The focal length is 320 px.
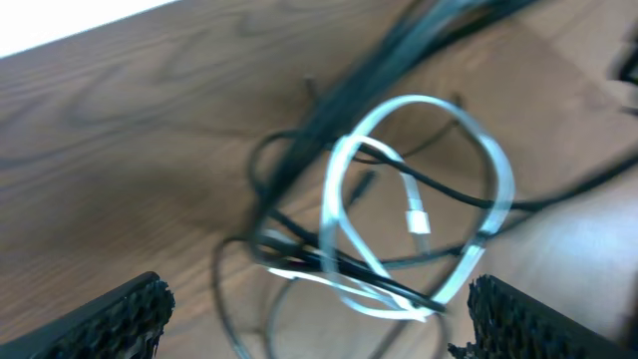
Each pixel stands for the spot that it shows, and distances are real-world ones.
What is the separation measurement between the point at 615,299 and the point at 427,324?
29.4 cm

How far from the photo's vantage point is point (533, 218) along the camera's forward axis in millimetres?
453

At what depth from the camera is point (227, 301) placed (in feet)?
0.99

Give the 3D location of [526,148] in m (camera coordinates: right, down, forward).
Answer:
(0.329, -0.051, 0.516)

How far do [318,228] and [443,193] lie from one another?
18.1 cm

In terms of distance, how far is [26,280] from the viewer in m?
0.27

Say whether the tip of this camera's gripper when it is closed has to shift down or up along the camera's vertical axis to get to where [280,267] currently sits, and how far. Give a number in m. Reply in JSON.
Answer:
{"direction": "down", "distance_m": 0.055}

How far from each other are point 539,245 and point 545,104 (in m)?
0.30

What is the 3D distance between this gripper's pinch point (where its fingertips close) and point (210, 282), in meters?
0.24

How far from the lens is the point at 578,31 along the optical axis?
2.127 ft

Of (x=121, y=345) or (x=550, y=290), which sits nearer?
(x=121, y=345)

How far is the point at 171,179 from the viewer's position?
0.34m

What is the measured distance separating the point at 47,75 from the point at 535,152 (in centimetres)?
67.0

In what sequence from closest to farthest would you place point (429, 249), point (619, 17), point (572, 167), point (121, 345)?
point (121, 345)
point (429, 249)
point (572, 167)
point (619, 17)

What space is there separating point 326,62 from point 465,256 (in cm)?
32.6

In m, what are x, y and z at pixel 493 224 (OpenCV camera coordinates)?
(0.229, 0.060, 0.429)

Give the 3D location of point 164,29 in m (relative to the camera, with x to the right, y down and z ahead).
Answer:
(-0.206, -0.198, 0.422)

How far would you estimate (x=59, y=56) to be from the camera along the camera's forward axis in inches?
14.31

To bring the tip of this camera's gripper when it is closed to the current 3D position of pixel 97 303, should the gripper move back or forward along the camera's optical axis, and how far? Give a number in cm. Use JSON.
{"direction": "back", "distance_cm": 2.3}

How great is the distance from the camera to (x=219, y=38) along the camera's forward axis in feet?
1.45

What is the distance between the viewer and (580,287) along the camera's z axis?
422mm

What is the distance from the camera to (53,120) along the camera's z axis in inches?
12.99

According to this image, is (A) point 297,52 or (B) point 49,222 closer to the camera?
(B) point 49,222

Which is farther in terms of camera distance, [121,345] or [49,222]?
[49,222]

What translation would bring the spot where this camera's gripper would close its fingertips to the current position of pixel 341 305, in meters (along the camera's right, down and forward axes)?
(0.021, 0.094, 0.233)

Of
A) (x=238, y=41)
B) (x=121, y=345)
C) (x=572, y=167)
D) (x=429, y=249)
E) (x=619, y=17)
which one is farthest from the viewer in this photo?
(x=619, y=17)

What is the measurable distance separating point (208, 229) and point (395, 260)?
0.20m
